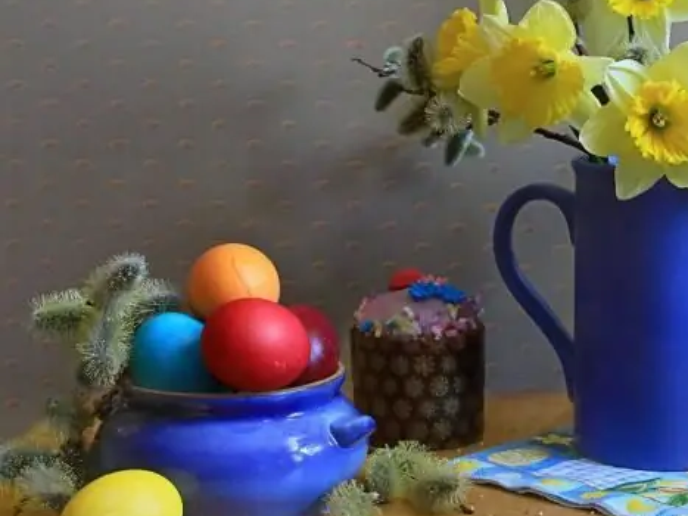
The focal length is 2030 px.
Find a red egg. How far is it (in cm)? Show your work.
Pixel: (255, 345)
Edge pixels: (201, 336), (310, 354)
Span in pixels = sqrt((310 - 201)**2 + (354 - 336)**2) = 110 px
Physical span ~ 5.1 cm
Depth = focal length * physical span / span in pixels = 2030 * 5.1 / 110 = 94.1 cm
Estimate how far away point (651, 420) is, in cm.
101.5
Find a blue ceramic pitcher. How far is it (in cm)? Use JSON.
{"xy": [662, 310], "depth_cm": 100.9}
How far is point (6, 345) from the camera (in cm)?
122.8
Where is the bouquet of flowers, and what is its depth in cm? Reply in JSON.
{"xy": [672, 98], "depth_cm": 95.3}
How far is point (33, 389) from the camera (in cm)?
123.0
